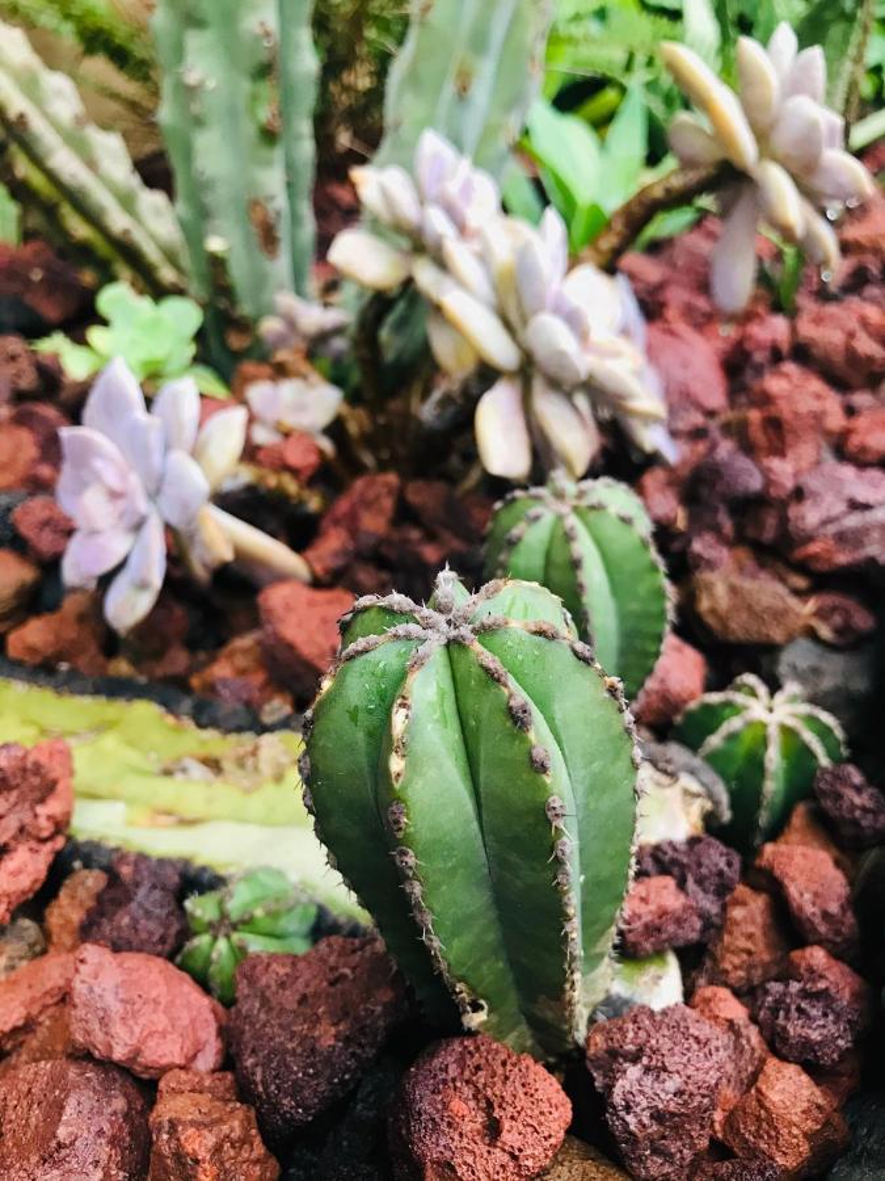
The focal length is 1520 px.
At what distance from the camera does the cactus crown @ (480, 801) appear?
30.1 cm.
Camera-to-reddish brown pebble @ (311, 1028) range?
34.2 cm.
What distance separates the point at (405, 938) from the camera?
32.6 cm.
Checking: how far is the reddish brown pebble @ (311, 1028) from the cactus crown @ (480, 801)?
7.9 cm.
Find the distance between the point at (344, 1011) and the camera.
34.5 cm.
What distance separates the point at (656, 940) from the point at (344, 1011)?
8.0 cm.
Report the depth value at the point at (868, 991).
36.8 cm.
